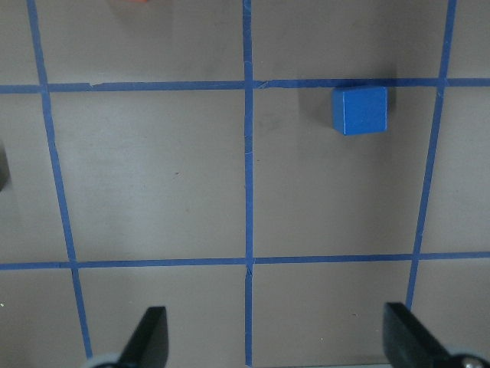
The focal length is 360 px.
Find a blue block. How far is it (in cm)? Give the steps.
Position in the image: (360, 107)
Edge pixels: (333, 111), (387, 111)
Apparent size = 387 − 333 = 54 px
True size ≈ 6.0 cm
Depth = focal length × true size / apparent size = 360 × 6.0 / 54 = 40.0 cm
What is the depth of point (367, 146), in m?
0.455
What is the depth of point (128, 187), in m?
0.464
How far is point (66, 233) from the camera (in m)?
0.481
